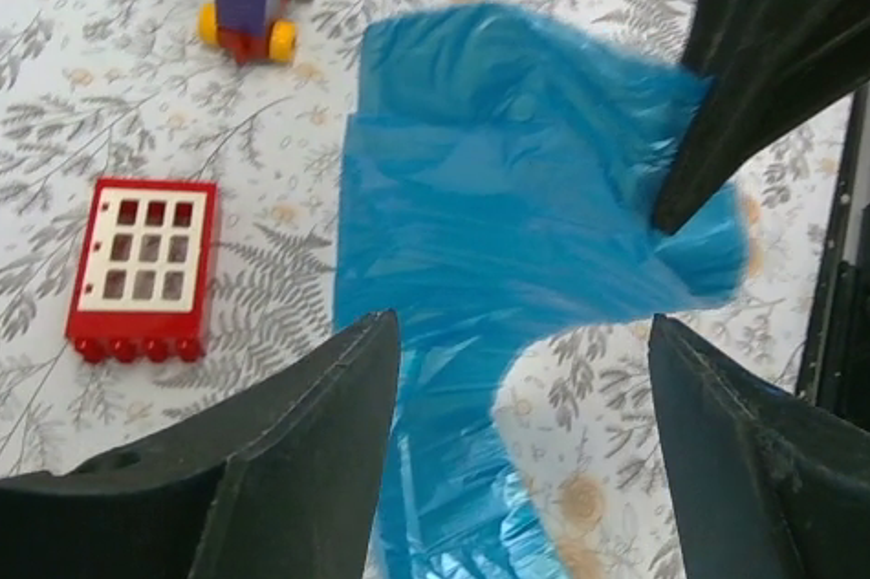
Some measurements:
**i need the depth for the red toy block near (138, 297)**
38.0 centimeters

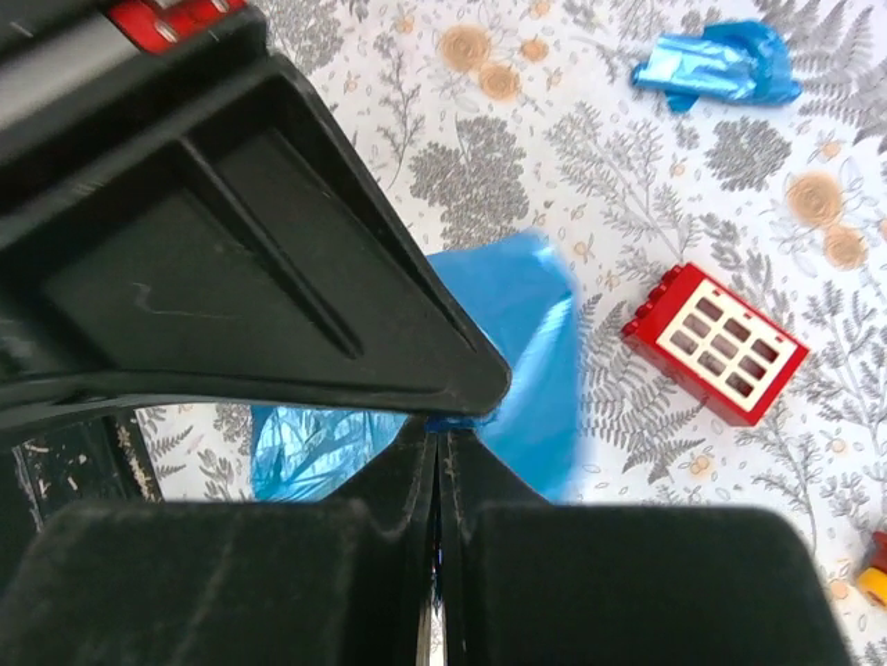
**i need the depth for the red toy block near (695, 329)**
35.4 centimeters

